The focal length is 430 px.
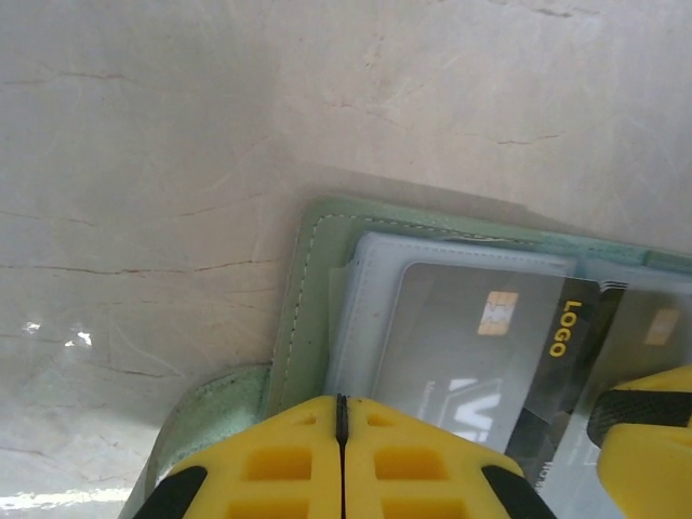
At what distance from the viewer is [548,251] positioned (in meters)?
0.107

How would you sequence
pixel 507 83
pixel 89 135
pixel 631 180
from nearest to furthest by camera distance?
1. pixel 89 135
2. pixel 507 83
3. pixel 631 180

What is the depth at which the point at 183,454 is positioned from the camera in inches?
3.53

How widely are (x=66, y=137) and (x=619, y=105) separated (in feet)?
0.396

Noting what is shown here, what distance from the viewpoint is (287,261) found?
90 millimetres

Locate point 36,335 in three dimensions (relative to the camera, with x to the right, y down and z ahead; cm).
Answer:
(-5.8, 1.4, 8.0)

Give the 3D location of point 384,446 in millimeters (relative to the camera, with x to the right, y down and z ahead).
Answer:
(7, 30, 69)

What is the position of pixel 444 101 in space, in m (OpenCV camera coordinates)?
(0.022, -0.034, 0.089)

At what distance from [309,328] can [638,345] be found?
0.095m

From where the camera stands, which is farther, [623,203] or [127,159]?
[623,203]

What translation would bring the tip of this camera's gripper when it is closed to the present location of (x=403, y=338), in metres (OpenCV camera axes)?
(0.013, -0.018, 0.002)

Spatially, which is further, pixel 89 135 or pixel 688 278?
pixel 688 278

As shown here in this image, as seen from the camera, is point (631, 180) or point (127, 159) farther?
point (631, 180)

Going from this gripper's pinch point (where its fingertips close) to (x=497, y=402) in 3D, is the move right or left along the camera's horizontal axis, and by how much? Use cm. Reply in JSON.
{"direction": "right", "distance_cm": 4.0}

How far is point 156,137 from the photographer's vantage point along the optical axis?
0.246ft

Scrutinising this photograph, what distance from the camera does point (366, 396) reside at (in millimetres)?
96

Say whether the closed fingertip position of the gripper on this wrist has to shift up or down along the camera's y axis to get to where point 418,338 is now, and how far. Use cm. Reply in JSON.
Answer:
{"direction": "up", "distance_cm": 1.8}

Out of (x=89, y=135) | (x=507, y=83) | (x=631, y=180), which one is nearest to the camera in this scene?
(x=89, y=135)

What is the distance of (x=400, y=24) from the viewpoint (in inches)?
3.20

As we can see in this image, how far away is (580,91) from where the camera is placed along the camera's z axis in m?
0.099

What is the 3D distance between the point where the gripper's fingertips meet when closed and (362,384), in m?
0.009

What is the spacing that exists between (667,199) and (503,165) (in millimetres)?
59

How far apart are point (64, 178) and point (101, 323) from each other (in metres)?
0.029

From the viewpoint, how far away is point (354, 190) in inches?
3.54

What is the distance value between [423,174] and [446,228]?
0.044 ft

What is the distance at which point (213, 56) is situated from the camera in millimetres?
74

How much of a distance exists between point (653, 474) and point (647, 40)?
9.7 centimetres
